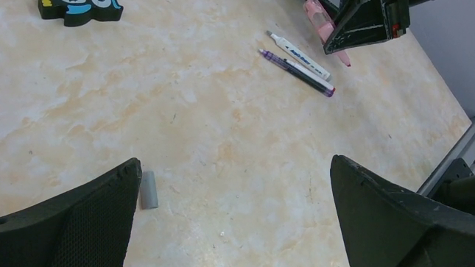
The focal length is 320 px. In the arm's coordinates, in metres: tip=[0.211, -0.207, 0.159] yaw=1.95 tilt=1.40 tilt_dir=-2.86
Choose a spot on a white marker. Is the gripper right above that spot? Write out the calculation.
White marker: pixel (283, 44)
Spot straight below the gripper: (153, 221)
Offset right in the image ~ 0.140 m
Offset up in the image ~ 0.240 m
Image right, in the arm's axes = (cos(yaw), sin(yaw)) = (cos(1.95), sin(1.95)) = (-0.370, 0.929)
Image up, in the arm's axes = (-sin(yaw), cos(yaw)) = (-0.929, -0.370)
Move = offset right * image right + offset up * image up = 0.140 * (-0.370, 0.929) + 0.240 * (-0.929, -0.370) = (-0.275, 0.041) m
Goal = tip + move = (0.211, -0.207) + (-0.275, 0.041) = (-0.064, -0.166) m
Distance to move = sqrt((-0.275)**2 + 0.041**2) = 0.278 m
Lined up (within 0.02 m)? 0.278 >= 0.02, so no
